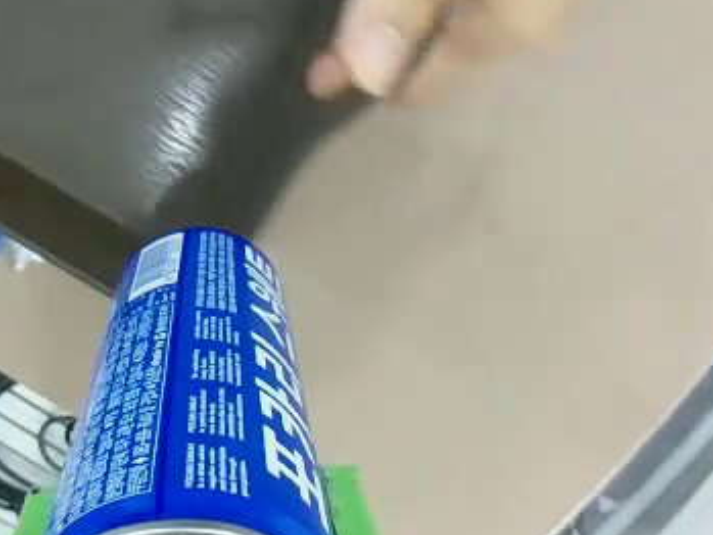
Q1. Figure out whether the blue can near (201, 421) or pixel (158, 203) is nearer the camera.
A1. the blue can near (201, 421)

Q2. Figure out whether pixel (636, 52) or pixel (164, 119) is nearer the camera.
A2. pixel (164, 119)

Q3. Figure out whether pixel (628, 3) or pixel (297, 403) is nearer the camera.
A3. pixel (297, 403)

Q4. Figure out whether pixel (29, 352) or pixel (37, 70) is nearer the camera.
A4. pixel (37, 70)

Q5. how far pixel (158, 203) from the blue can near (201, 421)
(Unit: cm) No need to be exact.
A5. 23 cm

